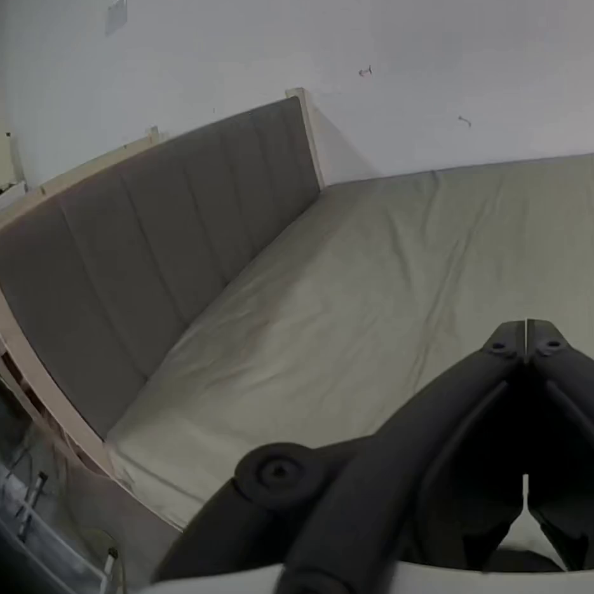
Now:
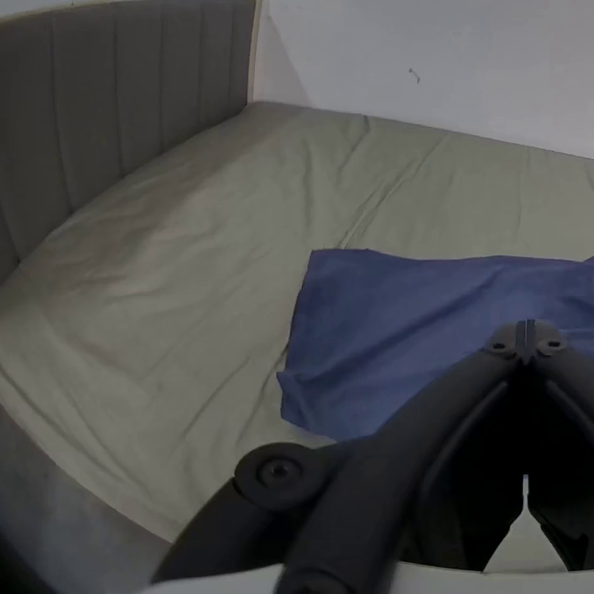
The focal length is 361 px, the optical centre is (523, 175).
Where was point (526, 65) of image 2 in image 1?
[563, 79]
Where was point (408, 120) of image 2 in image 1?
[471, 163]
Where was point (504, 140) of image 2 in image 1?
[565, 154]
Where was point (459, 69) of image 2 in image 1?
[503, 103]
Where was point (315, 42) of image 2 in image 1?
[365, 119]
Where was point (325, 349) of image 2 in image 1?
hidden
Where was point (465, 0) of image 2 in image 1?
[488, 39]
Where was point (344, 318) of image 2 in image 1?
hidden
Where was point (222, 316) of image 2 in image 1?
[351, 378]
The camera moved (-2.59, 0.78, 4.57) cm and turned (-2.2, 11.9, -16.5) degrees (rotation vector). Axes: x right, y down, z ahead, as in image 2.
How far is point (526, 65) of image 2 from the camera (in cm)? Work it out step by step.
In image 1: (563, 79)
Lens distortion: small
With the camera's turn undone = (563, 79) rotated by (2.2, -11.9, 16.5) degrees = (517, 70)
Shift in x = 517 - 526 = -9 px, too small to triangulate
Depth by eye: about 118.9 cm
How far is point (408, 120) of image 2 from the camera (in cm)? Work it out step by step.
In image 1: (471, 163)
Lens distortion: small
With the camera's turn undone = (471, 163) rotated by (2.2, -11.9, 16.5) degrees = (400, 122)
Shift in x = 400 - 408 = -8 px, too small to triangulate
Depth by eye: about 118.8 cm
